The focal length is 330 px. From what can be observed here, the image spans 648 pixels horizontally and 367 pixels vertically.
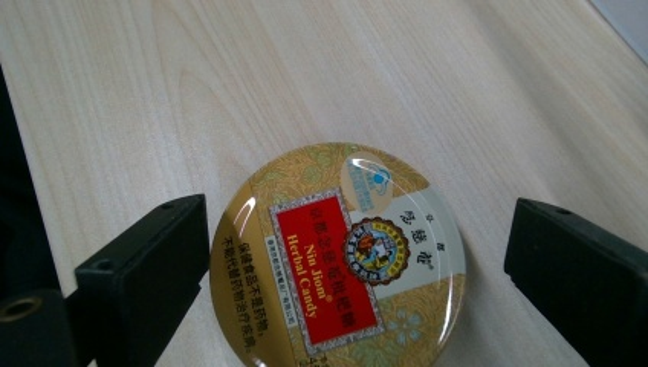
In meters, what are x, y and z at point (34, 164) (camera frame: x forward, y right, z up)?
(0.128, -0.112, 0.007)

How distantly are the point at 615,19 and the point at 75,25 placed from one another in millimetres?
225

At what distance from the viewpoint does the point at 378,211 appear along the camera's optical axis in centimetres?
9.2

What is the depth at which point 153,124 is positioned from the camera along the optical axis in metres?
0.13

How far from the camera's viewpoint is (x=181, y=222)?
72mm

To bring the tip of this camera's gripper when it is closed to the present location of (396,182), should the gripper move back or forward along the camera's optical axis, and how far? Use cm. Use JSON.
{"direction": "back", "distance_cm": 1.9}

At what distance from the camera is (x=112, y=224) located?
12.0 centimetres

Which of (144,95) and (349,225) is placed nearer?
(349,225)

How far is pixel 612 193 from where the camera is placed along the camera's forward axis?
11.5 cm

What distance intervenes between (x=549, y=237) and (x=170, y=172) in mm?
120

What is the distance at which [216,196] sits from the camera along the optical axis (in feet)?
0.40

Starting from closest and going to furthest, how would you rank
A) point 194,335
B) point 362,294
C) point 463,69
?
point 362,294 → point 194,335 → point 463,69

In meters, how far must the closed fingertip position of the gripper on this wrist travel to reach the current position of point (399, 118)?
0.04

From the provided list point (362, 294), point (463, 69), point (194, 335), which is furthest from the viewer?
point (463, 69)

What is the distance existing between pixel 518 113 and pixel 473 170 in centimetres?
2.9

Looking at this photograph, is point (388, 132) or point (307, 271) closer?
point (307, 271)

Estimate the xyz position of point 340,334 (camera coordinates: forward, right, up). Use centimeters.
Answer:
(8.4, 0.4, -3.8)

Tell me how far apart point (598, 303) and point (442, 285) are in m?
0.03

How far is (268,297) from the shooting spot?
87 millimetres

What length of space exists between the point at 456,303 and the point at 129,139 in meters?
0.13

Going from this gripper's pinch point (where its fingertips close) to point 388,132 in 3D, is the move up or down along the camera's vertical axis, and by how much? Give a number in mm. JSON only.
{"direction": "up", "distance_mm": 26}

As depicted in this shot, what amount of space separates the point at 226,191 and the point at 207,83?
0.153ft

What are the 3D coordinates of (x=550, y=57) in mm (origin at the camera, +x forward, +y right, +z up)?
(130, 90, 50)

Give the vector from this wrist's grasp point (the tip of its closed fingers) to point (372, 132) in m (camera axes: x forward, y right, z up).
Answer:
(0.012, 0.009, 0.026)

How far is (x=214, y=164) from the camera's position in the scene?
124mm

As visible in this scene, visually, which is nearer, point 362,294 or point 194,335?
point 362,294

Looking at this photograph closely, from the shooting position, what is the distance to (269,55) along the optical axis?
0.444ft
